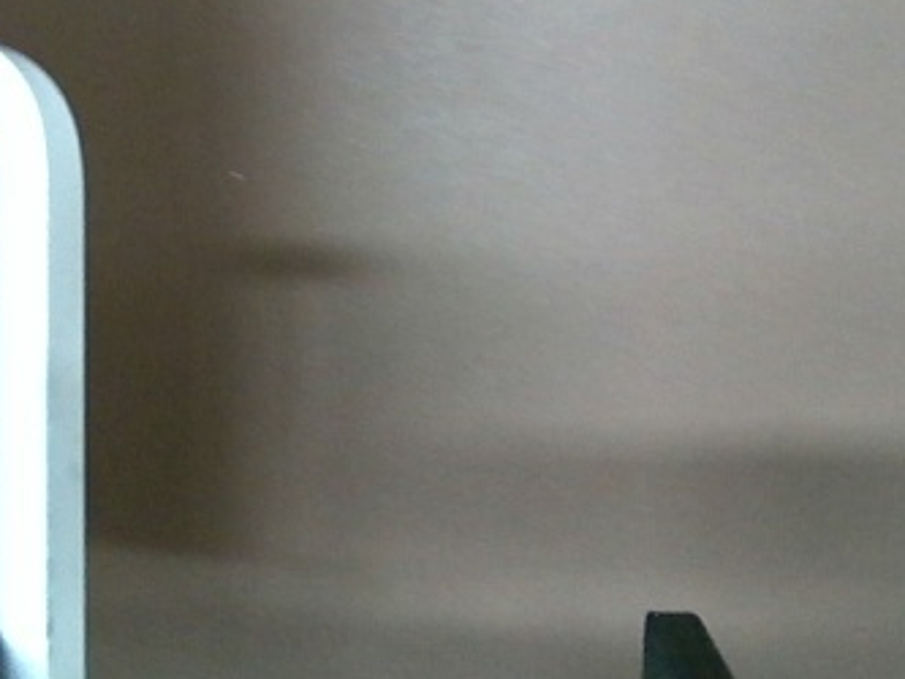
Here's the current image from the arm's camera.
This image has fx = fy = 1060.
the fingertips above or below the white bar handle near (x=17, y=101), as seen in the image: Below.
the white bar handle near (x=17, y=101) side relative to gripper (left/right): Left.
